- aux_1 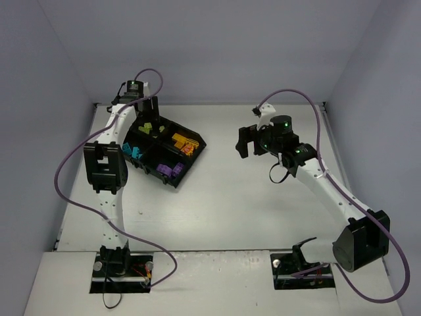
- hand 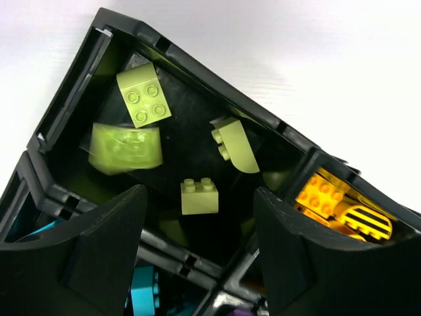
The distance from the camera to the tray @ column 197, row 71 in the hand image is 15 centimeters.
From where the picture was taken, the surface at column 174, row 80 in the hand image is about 22 centimeters away.
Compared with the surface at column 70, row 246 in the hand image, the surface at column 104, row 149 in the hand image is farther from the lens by 13 centimeters.
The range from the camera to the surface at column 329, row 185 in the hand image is 24 centimeters.
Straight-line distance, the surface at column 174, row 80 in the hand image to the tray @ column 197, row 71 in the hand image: 8 centimeters.
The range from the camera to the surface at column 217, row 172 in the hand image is 25 centimeters.
